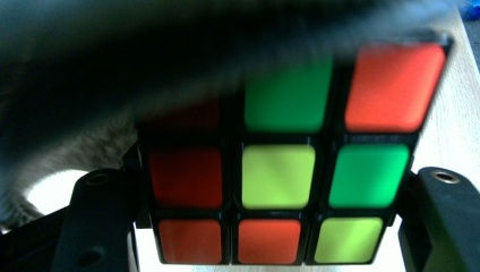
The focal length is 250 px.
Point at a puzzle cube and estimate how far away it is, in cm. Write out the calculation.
Position in the image: (277, 175)
Endpoints: (148, 173), (414, 150)
Size in pixels = √((414 - 148)² + (173 - 150)²) = 267 px
Physical size ≈ 7.2 cm
Depth = focal length × physical size / size in pixels = 250 × 7.2 / 267 = 6.7 cm
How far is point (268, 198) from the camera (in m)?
0.07
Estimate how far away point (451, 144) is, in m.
0.16
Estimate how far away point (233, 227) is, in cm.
7.5
